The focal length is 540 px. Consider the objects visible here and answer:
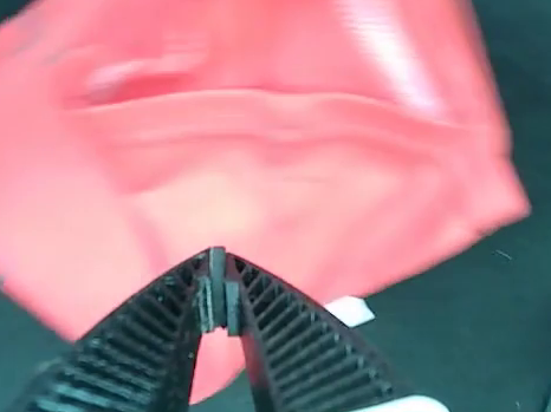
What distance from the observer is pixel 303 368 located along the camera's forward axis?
0.091 meters

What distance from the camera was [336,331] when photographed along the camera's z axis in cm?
9.9

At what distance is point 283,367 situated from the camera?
92mm

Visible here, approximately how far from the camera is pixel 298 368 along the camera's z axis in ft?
0.299

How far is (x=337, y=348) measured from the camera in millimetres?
95

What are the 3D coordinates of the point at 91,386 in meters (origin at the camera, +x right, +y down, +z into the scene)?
(-0.029, 0.028, 0.085)

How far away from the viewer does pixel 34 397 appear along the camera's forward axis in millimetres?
81

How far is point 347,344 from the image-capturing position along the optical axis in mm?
96

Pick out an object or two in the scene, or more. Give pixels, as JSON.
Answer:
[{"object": "red shirt", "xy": [260, 128]}]

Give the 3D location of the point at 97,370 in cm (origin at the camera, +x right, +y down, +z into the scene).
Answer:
(-2.9, 2.7, 8.8)

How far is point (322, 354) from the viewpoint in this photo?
94mm
